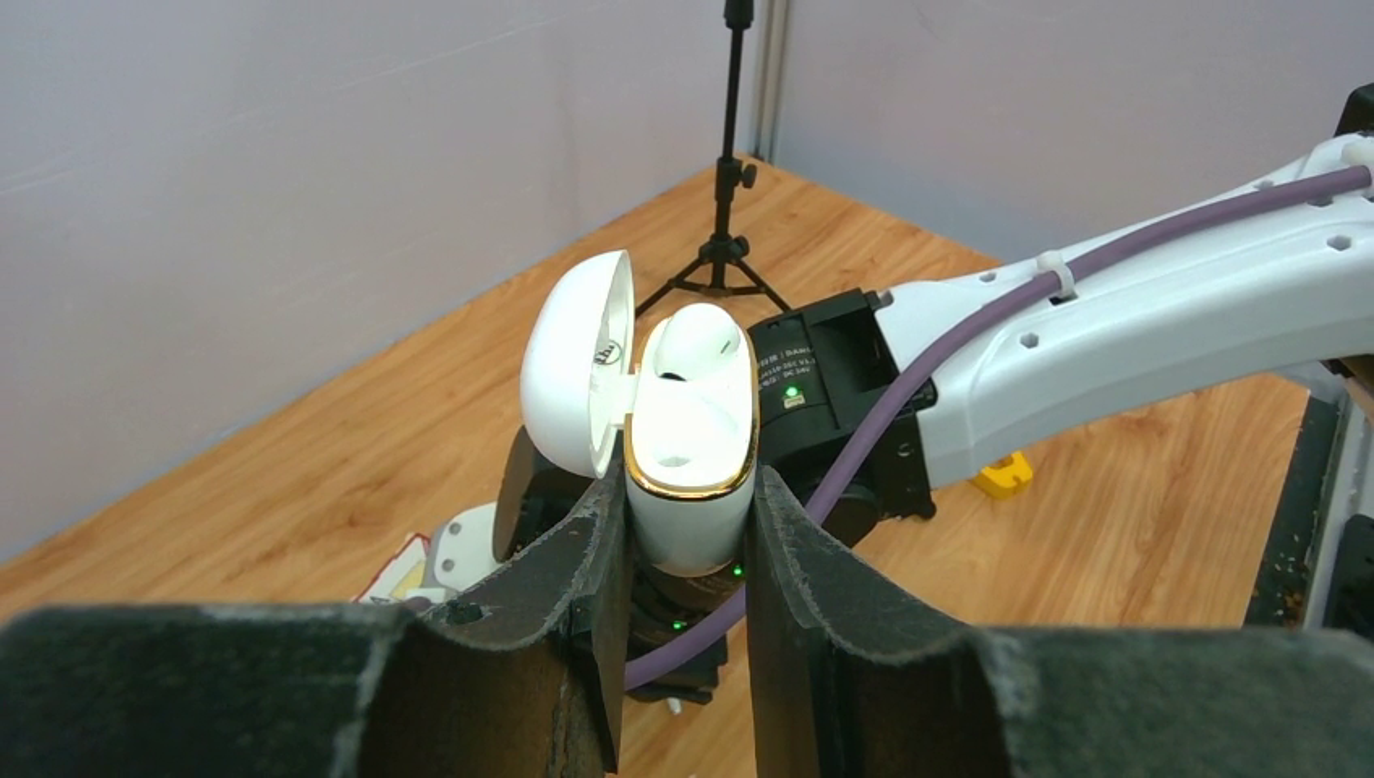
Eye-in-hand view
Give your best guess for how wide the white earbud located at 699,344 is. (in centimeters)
1.4cm
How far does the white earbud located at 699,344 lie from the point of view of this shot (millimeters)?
130mm
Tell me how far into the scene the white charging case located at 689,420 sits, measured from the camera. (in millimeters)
118mm
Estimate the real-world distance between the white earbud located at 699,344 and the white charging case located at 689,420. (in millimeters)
18mm
